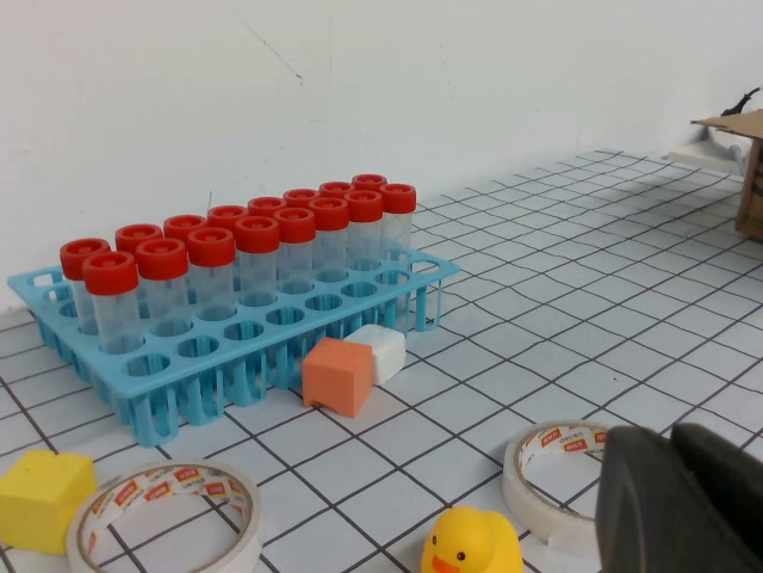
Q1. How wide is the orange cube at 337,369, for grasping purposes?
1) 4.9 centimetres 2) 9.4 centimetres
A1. 1

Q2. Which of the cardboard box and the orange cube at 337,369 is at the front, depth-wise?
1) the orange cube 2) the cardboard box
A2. 1

